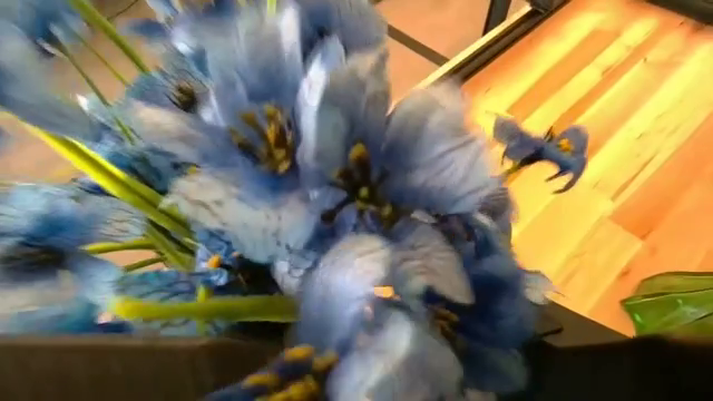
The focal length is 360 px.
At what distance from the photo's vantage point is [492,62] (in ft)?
1.672

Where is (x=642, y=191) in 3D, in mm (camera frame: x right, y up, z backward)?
(305, 14, -385)

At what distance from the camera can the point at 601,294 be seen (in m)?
0.335

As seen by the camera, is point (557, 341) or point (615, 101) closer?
point (557, 341)

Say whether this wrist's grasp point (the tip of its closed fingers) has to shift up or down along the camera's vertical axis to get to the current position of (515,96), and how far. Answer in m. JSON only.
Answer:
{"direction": "up", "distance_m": 0.161}

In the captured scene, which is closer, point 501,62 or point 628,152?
point 628,152

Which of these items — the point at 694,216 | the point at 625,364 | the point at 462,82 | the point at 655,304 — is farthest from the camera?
the point at 462,82

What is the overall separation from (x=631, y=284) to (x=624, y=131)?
0.640 ft

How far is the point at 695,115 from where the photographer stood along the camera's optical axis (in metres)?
0.429

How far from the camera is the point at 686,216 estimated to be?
365mm

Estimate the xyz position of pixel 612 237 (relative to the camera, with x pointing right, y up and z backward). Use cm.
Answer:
(25.6, -3.4, -36.1)

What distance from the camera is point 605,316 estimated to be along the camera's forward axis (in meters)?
0.324

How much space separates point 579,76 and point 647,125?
0.105m

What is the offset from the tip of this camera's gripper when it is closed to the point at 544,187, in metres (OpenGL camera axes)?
(0.195, 0.037, -0.289)

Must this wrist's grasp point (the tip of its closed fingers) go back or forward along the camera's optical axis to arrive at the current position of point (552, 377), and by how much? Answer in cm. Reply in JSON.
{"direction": "back", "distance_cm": 5.4}

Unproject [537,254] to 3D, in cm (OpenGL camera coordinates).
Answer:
(17.9, -5.1, -36.0)

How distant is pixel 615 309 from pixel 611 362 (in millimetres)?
356

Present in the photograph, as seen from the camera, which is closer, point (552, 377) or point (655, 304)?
point (552, 377)

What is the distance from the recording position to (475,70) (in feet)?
1.651

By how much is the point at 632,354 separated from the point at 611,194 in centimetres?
42.0

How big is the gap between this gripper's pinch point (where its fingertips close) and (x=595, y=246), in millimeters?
337

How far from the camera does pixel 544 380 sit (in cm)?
5.8

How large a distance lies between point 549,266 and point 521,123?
0.621ft

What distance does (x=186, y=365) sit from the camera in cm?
3.4

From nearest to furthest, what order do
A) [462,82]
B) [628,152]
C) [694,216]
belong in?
[694,216] → [628,152] → [462,82]

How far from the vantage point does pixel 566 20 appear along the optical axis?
0.542 metres

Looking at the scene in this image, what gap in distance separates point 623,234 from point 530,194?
9.5 cm
